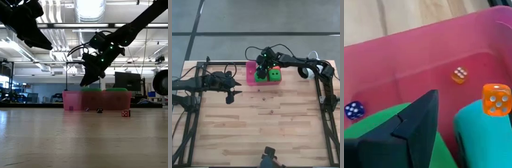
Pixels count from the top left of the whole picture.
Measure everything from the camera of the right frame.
Of the teal die seen at (489, 139) and the small blue die seen at (354, 109), which one is farther from the camera? the small blue die
What distance is there between the teal die seen at (489, 139) and the small blue die seen at (354, 109)? roughly 5.3 inches
How distant is the small orange die seen at (497, 99) from the pink tray seen at (417, 31)? roughly 3.6 inches
how wide would u say the small orange die seen at (497, 99) is roughly 0.6 inches
